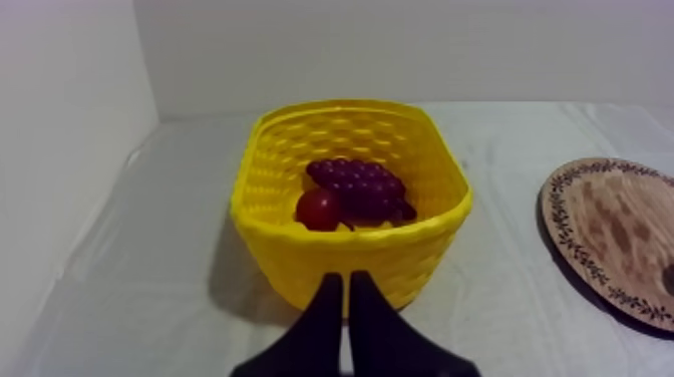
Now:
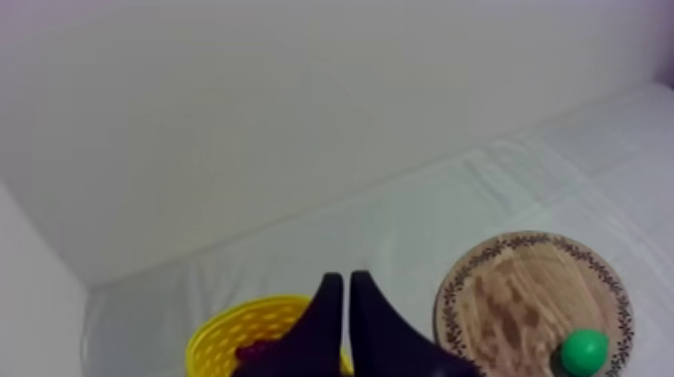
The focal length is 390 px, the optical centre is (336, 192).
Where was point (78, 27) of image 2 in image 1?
out of view
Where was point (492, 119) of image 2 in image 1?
[613, 79]
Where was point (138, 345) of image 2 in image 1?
[188, 162]
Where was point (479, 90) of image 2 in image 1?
[605, 40]
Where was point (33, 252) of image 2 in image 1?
[128, 36]
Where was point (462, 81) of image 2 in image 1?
[591, 23]
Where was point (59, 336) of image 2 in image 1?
[111, 114]
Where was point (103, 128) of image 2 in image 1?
out of view
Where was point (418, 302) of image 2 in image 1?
[519, 185]
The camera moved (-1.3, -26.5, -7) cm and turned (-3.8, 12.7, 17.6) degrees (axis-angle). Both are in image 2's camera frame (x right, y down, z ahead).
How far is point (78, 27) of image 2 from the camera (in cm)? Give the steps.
Match in image 1: out of view, so can't triangulate
Estimated depth ≈ 43.4 cm
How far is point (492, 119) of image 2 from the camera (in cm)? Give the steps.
Match in image 1: (613, 79)
Lens distortion: too large to triangulate
Estimated depth ≈ 78.2 cm
